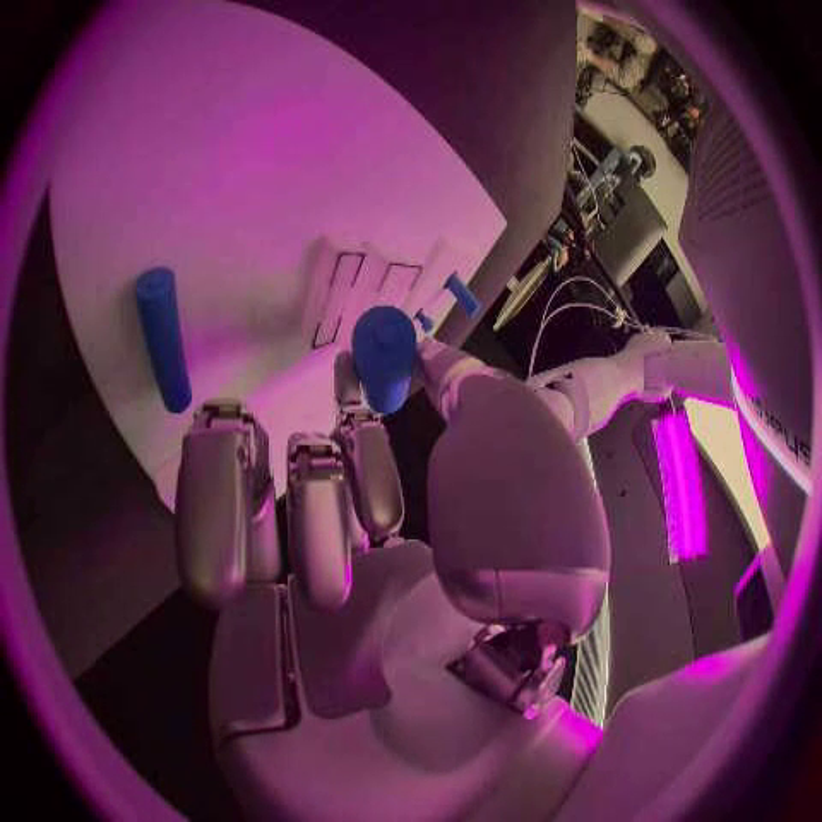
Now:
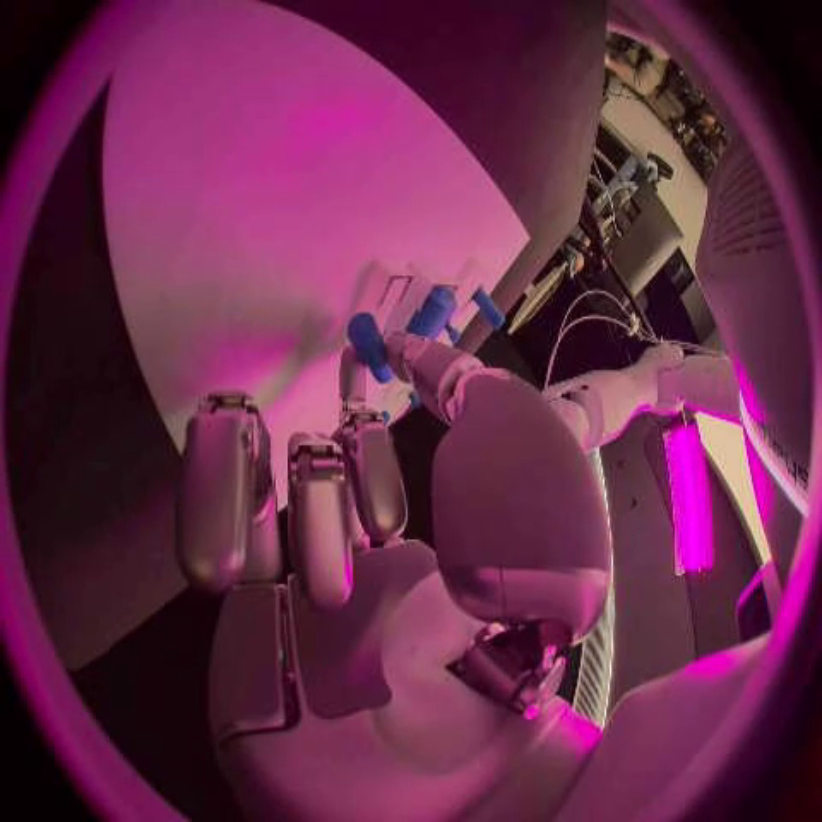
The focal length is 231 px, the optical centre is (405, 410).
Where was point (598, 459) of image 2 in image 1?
[587, 451]
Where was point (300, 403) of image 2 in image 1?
[267, 395]
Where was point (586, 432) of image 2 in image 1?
[572, 422]
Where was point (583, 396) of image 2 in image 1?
[568, 385]
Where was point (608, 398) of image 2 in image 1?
[594, 386]
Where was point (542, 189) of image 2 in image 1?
[516, 172]
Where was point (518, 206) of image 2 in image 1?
[490, 189]
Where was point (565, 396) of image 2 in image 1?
[549, 386]
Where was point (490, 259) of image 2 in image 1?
[464, 244]
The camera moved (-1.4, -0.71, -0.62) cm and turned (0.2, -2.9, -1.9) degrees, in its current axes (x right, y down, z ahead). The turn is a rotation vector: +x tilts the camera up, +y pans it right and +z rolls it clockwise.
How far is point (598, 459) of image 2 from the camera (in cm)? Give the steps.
In image 1: (587, 451)
Lens distortion: too large to triangulate
Estimated depth: about 236.7 cm
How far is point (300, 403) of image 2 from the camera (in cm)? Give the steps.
In image 1: (267, 395)
Lens distortion: too large to triangulate
Estimated depth: about 15.7 cm
